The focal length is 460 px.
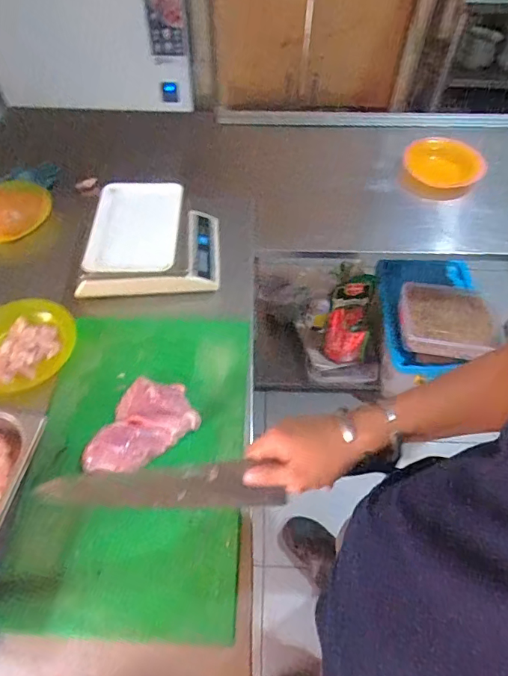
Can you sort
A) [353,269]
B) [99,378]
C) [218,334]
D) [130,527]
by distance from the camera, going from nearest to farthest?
[130,527] → [99,378] → [218,334] → [353,269]

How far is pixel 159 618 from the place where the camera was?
0.568 metres

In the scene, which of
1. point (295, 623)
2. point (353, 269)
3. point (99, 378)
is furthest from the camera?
point (353, 269)

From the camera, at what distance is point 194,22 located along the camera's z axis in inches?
83.78

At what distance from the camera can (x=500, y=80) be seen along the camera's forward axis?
2031 millimetres

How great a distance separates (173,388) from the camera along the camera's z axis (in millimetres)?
703

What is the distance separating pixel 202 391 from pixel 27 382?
0.279 meters

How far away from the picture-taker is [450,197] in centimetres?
111.0

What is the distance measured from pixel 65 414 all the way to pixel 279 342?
952 millimetres

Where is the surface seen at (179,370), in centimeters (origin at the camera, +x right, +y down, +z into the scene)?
(-11.8, 5.1, 73.3)

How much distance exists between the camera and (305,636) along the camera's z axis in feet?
4.186

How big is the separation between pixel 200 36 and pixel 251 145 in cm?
122.2

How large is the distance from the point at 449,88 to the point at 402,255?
4.389 feet

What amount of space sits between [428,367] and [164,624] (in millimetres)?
976

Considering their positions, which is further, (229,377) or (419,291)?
(419,291)

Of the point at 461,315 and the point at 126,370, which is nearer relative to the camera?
the point at 126,370

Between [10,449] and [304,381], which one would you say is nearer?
[10,449]

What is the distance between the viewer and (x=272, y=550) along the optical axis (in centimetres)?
137.3

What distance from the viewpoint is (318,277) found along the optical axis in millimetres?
1491

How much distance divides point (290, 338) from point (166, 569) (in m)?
1.031

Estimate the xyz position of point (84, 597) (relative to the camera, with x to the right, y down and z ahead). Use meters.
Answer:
(-0.205, 0.314, 0.571)

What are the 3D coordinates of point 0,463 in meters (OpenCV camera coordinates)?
(-0.347, 0.171, 0.635)

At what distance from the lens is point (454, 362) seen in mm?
1294
